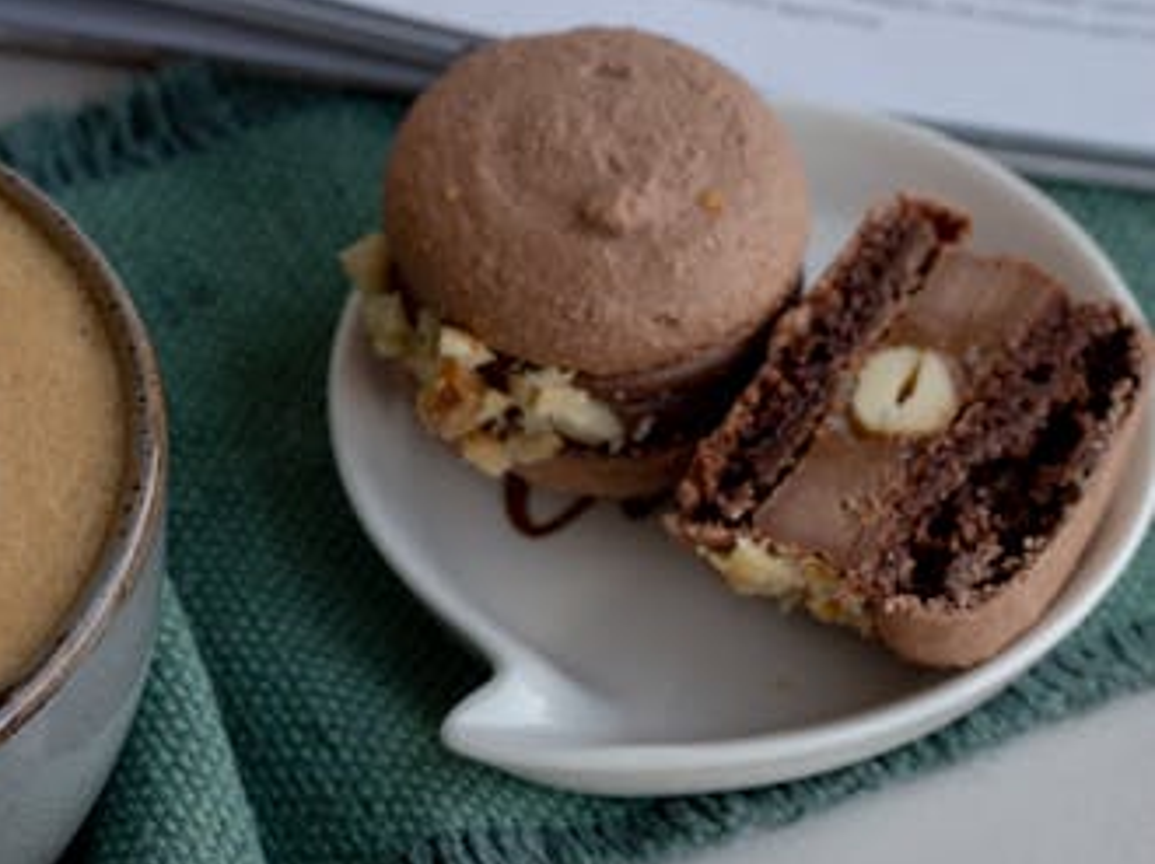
- I need the width of the whole macaron shell located at (596, 201). Use a full sentence.
- The whole macaron shell located at (596, 201) is approximately 4.2 centimeters in width.
- Estimate depth: the whole macaron shell located at (596, 201). Use a full sentence.
- The camera sees the whole macaron shell located at (596, 201) at a depth of 40.2 centimeters.
